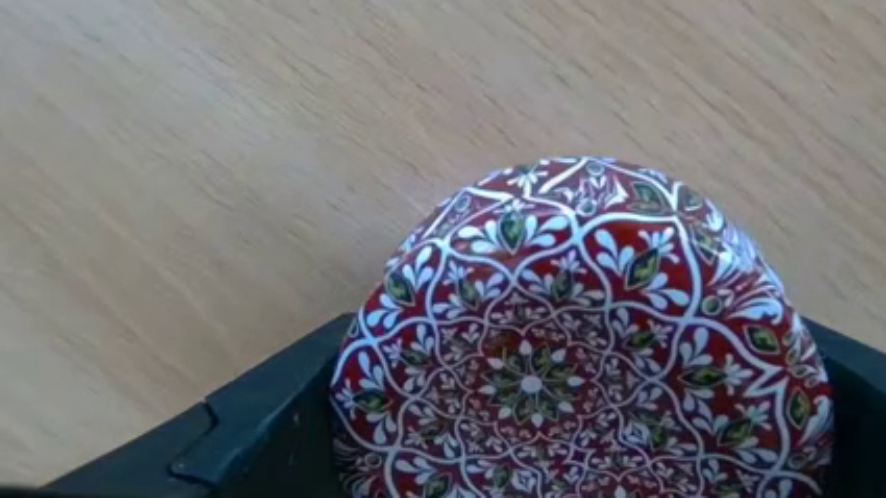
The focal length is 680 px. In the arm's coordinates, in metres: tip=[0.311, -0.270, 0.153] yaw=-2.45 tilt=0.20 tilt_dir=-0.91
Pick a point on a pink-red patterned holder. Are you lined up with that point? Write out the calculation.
Pink-red patterned holder: pixel (580, 378)
Going straight down, the gripper lands at: (579, 340)
Offset right in the image ≈ -0.003 m
Offset up in the image ≈ 0.006 m, after correcting for the viewing angle (in raw pixels, the point is below the landing spot)
Image right, in the arm's axes = (cos(yaw), sin(yaw)) = (cos(-2.45), sin(-2.45)) = (-0.770, -0.638)
Image up, in the arm's axes = (-sin(yaw), cos(yaw)) = (0.638, -0.770)
Move = offset right × image right + offset up × image up = -0.003 × (-0.770, -0.638) + 0.006 × (0.638, -0.770) = (0.006, -0.003) m
Target = tip + move = (0.311, -0.270) + (0.006, -0.003) = (0.317, -0.273) m
Length of the move = √(0.006² + (-0.003)²) = 0.007 m
Lined up (within 0.02 m)? 0.007 < 0.02, so yes
